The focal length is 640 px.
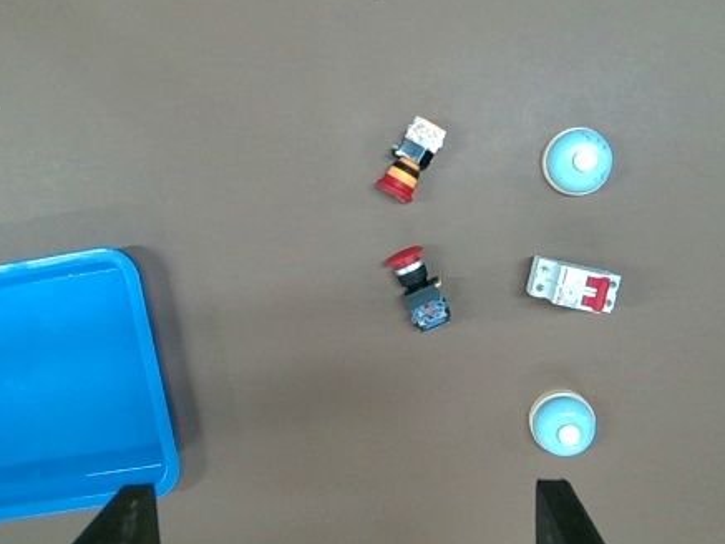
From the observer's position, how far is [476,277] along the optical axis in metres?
0.636

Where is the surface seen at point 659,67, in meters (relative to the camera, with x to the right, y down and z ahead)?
(0.282, -0.194, 0.591)

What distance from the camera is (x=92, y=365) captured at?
688 millimetres

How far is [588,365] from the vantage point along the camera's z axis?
63.4 centimetres

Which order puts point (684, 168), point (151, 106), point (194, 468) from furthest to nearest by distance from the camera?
1. point (194, 468)
2. point (151, 106)
3. point (684, 168)

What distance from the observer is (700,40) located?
1.915ft

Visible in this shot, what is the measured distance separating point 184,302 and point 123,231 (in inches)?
3.81

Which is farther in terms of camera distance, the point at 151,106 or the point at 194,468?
the point at 194,468

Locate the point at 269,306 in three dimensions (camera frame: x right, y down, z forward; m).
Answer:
(-0.094, 0.034, 0.662)

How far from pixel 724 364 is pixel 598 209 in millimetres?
198

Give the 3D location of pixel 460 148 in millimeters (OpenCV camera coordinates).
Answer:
(96, -121, 622)

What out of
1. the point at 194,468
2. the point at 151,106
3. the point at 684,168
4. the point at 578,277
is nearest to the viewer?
the point at 578,277

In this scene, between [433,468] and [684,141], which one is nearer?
[684,141]

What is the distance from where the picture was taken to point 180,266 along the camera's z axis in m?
0.667

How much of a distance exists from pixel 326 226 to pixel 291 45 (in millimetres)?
180

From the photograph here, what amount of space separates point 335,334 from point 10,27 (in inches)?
17.88

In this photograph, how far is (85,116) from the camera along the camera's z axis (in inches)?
25.95

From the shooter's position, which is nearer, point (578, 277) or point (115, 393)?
point (578, 277)

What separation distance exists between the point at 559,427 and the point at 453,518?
6.10 inches

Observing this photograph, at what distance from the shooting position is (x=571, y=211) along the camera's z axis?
2.024ft

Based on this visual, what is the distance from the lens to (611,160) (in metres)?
0.579

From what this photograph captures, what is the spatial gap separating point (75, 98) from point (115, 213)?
0.122 m

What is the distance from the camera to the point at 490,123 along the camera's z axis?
0.616m
